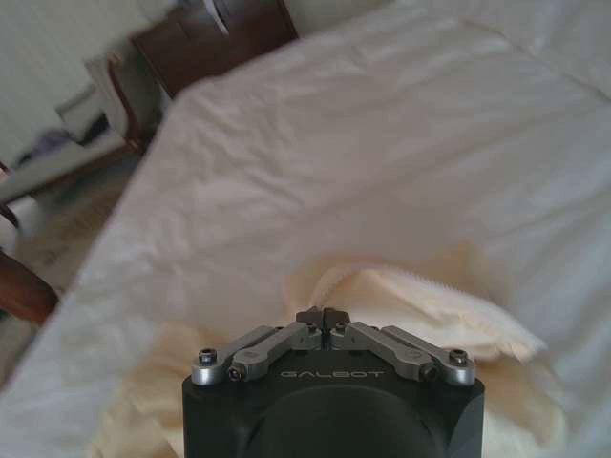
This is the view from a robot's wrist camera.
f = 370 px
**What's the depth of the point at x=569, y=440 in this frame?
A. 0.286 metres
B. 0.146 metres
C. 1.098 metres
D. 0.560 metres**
A

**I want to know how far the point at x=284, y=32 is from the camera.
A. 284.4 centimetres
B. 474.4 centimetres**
A

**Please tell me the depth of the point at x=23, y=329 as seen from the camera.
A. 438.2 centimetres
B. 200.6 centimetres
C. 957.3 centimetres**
B

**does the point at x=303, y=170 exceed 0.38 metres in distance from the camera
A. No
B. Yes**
B

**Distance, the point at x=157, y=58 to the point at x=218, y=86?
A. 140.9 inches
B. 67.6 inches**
B

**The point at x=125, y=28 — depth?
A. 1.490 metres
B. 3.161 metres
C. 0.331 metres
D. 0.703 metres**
B

